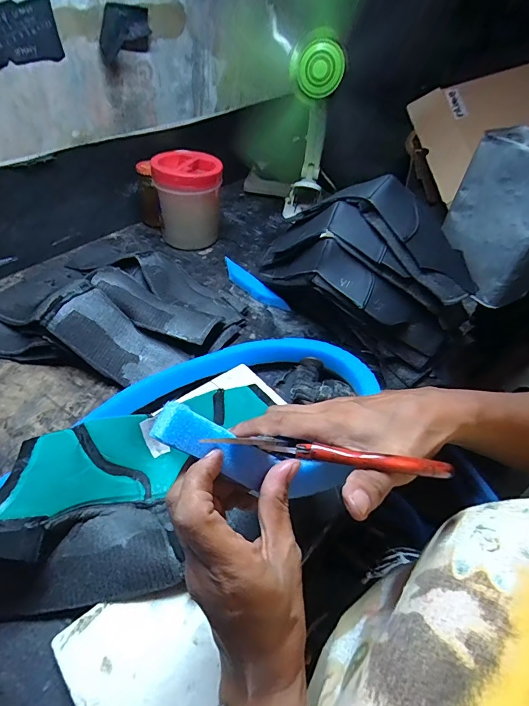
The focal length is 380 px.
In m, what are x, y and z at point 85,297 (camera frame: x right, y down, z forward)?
(-0.229, -0.070, 0.478)

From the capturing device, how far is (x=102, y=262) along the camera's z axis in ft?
2.033

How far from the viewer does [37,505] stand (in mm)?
296

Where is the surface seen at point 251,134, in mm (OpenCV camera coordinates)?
(-33, -533, 942)

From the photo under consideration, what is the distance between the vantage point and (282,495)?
23.1 cm

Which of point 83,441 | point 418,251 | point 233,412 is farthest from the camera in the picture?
point 418,251

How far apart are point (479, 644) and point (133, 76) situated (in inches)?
33.39

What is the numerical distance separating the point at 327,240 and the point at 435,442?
311 mm

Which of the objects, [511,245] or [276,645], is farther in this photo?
[511,245]

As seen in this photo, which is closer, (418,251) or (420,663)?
(420,663)

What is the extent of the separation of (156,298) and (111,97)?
1.310 ft

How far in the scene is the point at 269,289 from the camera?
0.623 metres

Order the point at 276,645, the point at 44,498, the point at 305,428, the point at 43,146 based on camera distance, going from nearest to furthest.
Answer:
the point at 276,645
the point at 305,428
the point at 44,498
the point at 43,146

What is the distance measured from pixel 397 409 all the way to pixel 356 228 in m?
0.291

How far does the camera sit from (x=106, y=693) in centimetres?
26.0

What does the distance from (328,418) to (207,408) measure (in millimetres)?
151

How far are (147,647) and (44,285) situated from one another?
486mm

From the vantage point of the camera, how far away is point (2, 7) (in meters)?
0.486

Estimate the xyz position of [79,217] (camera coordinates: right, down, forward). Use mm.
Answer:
(-351, -255, 708)

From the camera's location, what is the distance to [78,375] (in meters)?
0.485

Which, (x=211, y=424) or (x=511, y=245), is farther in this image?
(x=511, y=245)

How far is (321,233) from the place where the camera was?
1.626ft

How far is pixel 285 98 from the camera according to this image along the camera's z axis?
810mm
